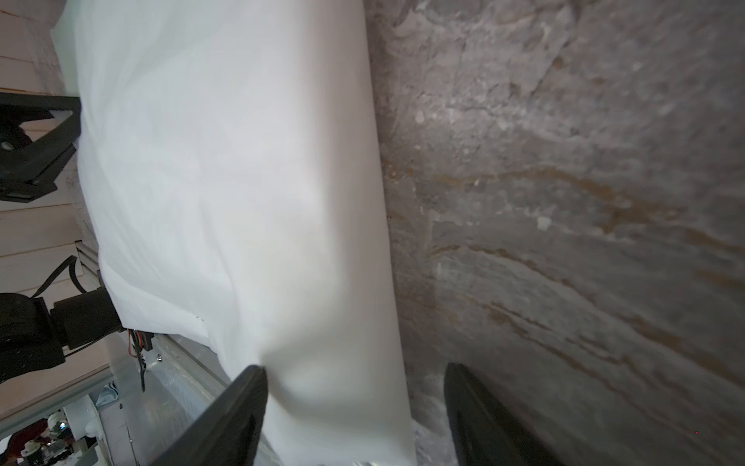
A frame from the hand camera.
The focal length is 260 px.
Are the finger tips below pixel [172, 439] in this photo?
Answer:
no
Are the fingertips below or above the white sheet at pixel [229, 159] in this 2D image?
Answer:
below
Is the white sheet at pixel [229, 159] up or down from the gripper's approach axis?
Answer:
up
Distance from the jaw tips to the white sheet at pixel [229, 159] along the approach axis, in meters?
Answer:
0.012
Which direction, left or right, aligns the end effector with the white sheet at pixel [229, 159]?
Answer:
left
